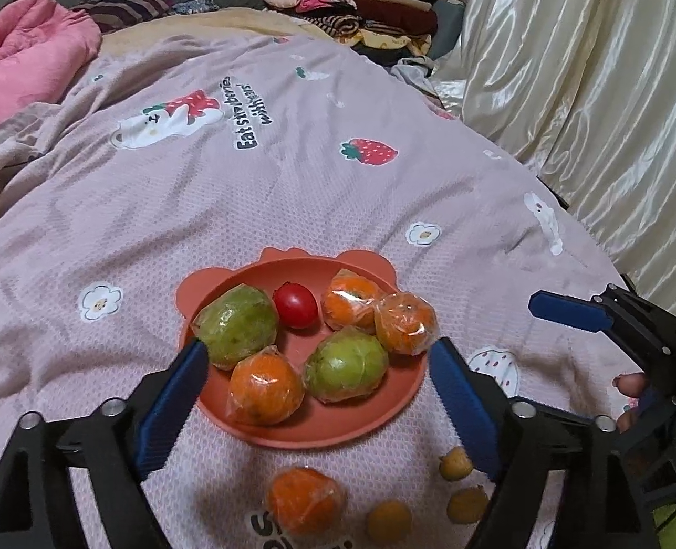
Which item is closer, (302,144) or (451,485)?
(451,485)

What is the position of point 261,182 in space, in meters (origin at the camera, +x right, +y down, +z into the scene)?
(-0.072, -0.087, 0.290)

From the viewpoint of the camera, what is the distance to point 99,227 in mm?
206

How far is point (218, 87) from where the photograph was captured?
433 mm

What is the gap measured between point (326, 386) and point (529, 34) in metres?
1.563

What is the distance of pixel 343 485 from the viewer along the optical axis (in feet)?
0.524

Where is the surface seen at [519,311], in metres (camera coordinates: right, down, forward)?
(0.167, 0.035, 0.263)

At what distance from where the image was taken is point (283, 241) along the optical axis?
9.95 inches

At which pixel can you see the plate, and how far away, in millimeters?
(317, 436), 167 millimeters

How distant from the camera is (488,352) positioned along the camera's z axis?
0.227 metres

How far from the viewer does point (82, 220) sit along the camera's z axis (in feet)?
0.676

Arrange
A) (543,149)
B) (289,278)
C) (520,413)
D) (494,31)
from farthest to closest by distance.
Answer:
(543,149) > (494,31) > (289,278) > (520,413)

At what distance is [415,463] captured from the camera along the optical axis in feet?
0.569

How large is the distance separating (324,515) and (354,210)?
241 mm

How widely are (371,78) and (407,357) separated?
0.586m

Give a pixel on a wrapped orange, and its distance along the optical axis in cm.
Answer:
(303,500), 12.8 cm

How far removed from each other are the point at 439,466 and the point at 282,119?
16.09 inches

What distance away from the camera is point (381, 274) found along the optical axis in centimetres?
24.0
